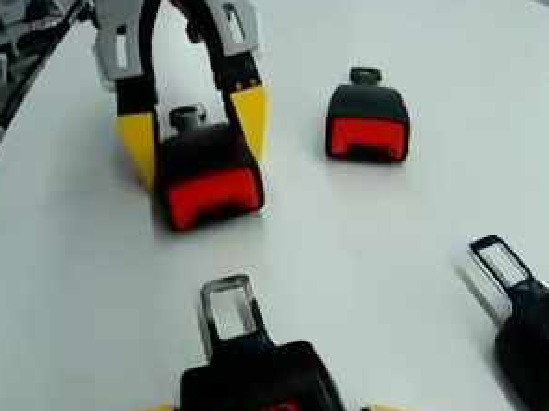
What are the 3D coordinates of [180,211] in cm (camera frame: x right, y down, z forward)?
(-4.7, 0.3, 19.3)

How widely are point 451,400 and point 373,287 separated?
0.062 meters

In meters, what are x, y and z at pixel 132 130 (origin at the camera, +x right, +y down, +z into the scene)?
(-0.081, -0.045, 0.215)

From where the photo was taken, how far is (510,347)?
0.421 ft

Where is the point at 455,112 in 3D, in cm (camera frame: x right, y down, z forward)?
(15.0, -8.0, 29.6)

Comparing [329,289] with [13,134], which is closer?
[329,289]

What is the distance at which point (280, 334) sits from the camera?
0.504 ft

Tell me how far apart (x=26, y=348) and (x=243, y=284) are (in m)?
0.111

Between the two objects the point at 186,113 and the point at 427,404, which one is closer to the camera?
the point at 427,404

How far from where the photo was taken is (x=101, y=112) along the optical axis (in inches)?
13.75

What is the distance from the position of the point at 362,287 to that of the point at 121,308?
0.365ft

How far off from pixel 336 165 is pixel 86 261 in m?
0.159

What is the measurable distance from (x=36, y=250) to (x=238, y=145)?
13.7cm

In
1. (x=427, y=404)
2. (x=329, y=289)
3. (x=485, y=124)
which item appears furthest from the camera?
(x=485, y=124)

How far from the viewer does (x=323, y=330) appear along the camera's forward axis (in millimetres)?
154

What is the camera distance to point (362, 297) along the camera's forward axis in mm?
165

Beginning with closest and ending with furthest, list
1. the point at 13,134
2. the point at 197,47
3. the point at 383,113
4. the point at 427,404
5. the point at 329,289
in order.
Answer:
the point at 427,404 → the point at 329,289 → the point at 383,113 → the point at 13,134 → the point at 197,47

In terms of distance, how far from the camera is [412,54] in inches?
16.20

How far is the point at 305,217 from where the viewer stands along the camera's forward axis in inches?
8.15

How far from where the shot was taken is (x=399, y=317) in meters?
0.155

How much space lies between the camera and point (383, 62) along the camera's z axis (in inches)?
15.25

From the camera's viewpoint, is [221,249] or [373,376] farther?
[221,249]

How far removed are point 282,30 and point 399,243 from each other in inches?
16.23
